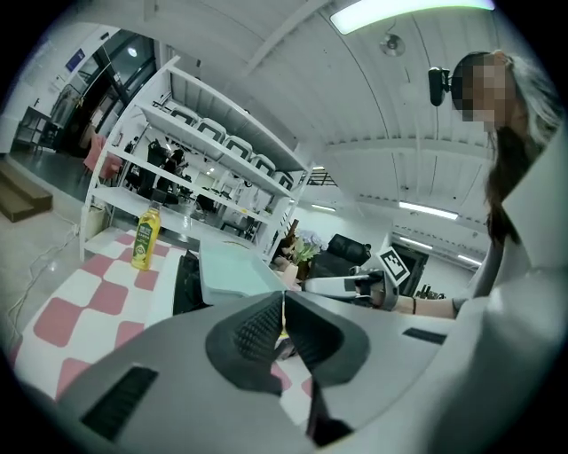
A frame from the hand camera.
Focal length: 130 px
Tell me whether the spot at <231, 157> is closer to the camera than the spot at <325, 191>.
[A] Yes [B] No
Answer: A
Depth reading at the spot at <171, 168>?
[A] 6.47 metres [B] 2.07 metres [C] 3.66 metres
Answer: B
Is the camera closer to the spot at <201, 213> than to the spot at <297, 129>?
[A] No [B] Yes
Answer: A
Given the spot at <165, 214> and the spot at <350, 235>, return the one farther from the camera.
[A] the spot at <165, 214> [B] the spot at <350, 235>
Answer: B
